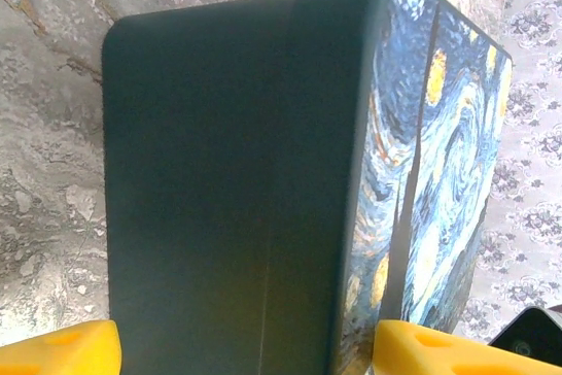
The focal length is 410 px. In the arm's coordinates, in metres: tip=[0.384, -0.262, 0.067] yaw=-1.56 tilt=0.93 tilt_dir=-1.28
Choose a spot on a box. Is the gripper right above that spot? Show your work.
Box: at (224, 201)
Going straight down, the gripper lands at: (144, 297)
Gap right in the picture ~ -0.004 m
Gap up in the picture ~ 0.034 m
Picture right, in the arm's axes = (cos(yaw), sin(yaw)) = (cos(-1.56), sin(-1.56)) = (0.011, -1.000)
Picture up, in the arm's axes = (-sin(yaw), cos(yaw)) = (1.000, 0.011)
Move = gap right * picture right + gap up * picture up = -0.004 * (0.011, -1.000) + 0.034 * (1.000, 0.011) = (0.034, 0.004) m
New position = tip + move = (0.384, -0.262) + (0.034, 0.004) = (0.418, -0.258) m
Length of the move = sqrt(0.034**2 + 0.004**2) = 0.034 m
Lined up (within 0.02 m)? 0.034 >= 0.02, so no
